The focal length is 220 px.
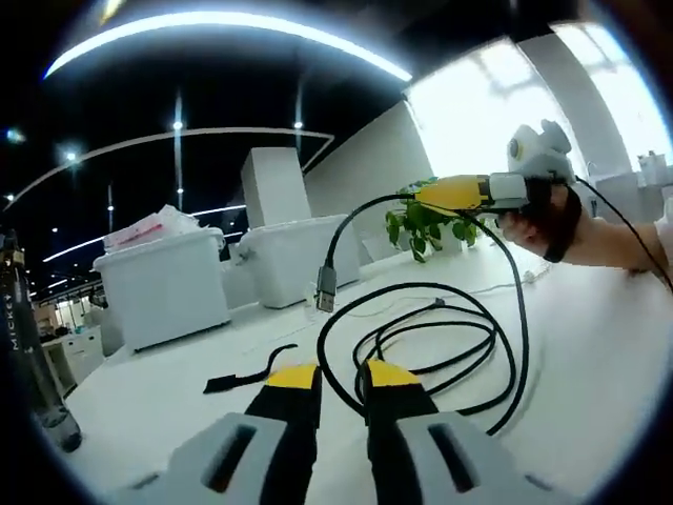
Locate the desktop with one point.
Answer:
(589, 400)

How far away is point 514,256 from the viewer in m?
0.446

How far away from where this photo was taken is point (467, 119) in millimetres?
1858

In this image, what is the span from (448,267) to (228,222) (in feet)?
18.231

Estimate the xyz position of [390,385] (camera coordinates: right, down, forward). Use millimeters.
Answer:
(20, 56, 83)

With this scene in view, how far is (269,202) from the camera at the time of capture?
278.4cm

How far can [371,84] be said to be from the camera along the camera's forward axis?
223.9cm

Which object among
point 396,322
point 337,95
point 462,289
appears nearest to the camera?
point 396,322

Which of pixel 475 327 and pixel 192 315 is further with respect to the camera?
pixel 192 315

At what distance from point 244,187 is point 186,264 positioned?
10.187 feet

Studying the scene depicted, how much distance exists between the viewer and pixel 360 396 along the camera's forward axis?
159 mm

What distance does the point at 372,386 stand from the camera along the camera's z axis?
83mm

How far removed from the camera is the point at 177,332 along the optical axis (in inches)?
18.02

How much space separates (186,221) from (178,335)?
33.2 centimetres

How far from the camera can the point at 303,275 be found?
674 millimetres

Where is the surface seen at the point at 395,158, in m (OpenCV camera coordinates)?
(0.707, -1.322, 2.742)

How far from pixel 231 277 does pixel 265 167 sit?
2.433m

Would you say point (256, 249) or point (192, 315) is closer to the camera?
point (192, 315)
